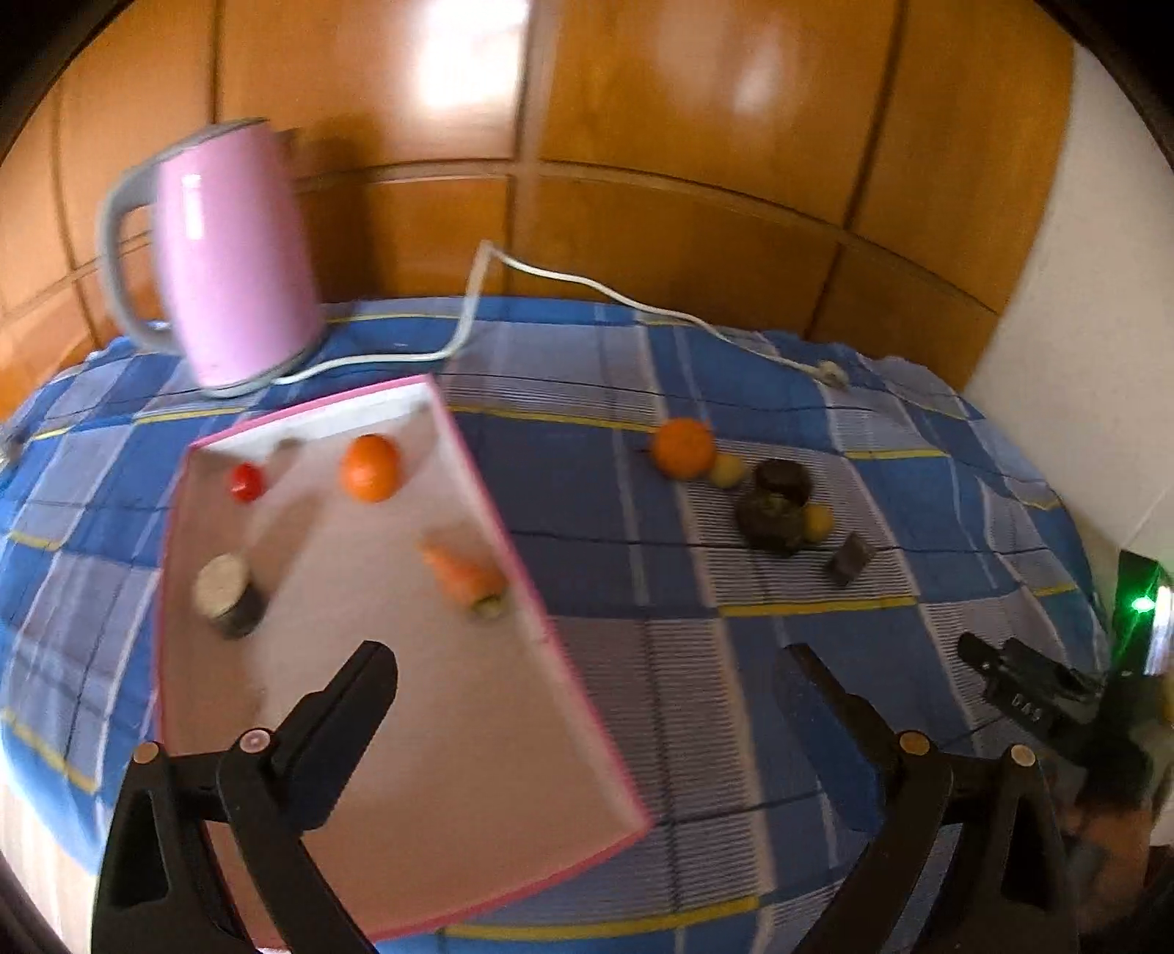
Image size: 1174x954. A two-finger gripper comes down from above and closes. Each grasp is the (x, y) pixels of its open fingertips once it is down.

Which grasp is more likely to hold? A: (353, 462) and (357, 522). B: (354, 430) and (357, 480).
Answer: A

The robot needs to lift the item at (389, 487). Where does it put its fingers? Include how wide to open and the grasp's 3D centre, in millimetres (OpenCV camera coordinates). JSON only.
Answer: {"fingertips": [[321, 514], [415, 451]], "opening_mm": 72, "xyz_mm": [-126, -18, 247]}

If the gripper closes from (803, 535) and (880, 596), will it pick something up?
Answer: Yes

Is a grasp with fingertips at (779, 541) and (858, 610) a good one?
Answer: No

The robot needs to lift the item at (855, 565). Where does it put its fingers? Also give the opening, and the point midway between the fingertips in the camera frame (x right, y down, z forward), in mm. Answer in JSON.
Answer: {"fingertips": [[812, 531], [874, 604]], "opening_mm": 66, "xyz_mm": [170, 36, 258]}

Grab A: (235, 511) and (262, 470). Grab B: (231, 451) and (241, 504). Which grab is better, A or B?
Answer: A

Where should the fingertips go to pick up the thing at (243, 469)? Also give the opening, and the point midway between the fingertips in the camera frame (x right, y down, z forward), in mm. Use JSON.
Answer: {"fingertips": [[224, 496], [276, 483]], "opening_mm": 41, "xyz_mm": [-213, -14, 231]}

